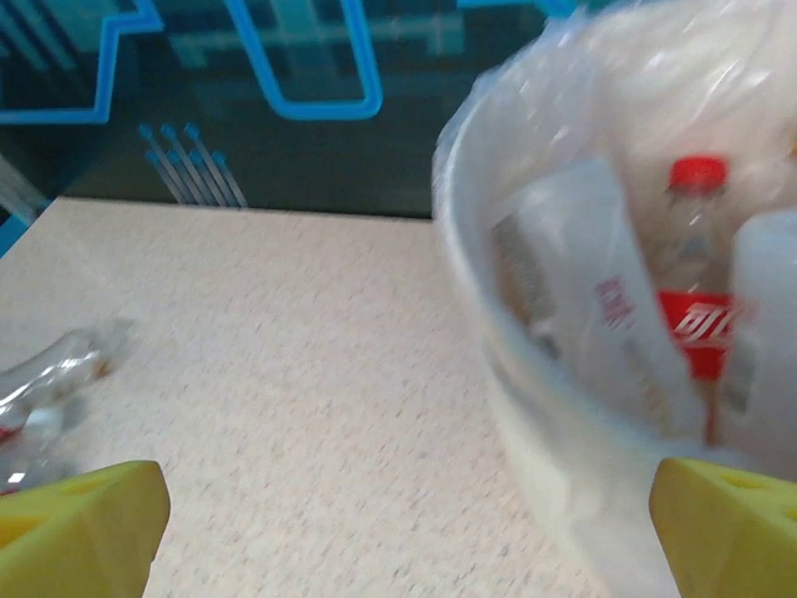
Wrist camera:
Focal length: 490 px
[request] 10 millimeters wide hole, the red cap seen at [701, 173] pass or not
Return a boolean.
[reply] False
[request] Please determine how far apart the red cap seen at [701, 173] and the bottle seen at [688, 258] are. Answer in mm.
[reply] Approximately 51 millimeters.
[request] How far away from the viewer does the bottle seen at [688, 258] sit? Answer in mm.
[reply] It's about 283 millimeters away.
